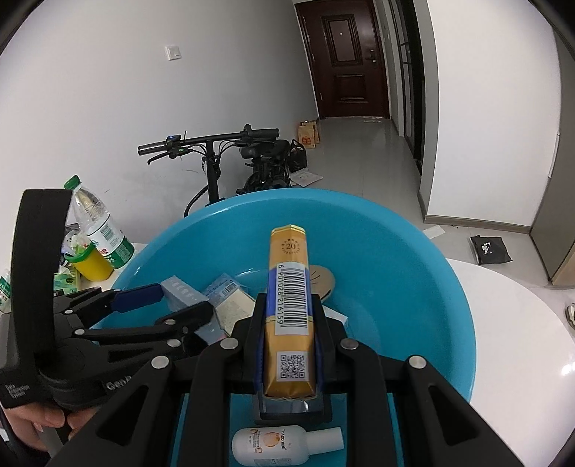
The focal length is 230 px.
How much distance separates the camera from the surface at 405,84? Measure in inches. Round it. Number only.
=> 76
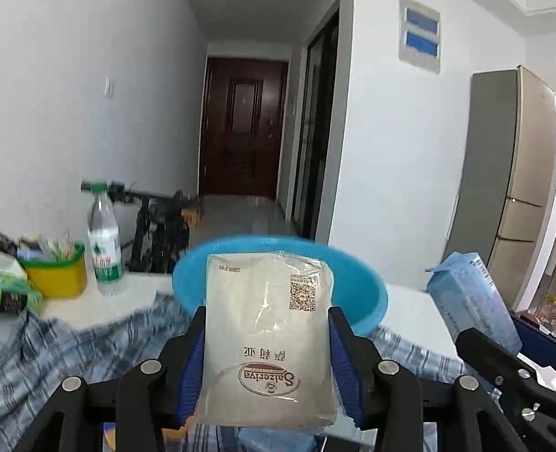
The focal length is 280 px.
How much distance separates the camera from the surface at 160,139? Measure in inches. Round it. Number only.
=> 83
